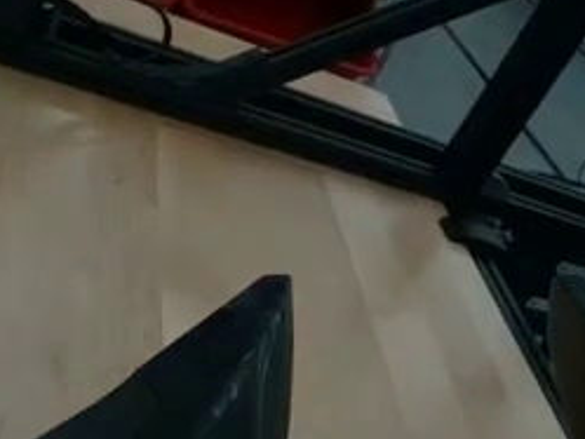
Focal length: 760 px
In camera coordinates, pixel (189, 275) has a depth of 41.7 cm.
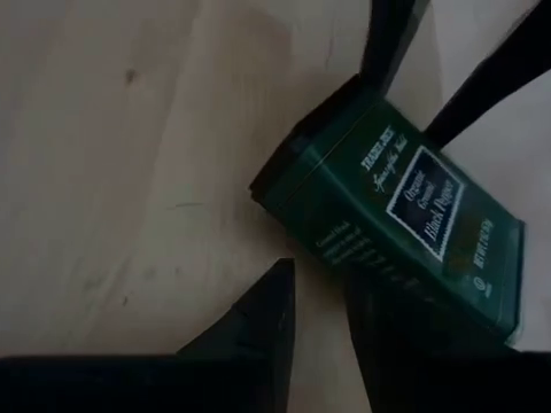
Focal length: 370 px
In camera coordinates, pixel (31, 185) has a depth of 11.0 cm.
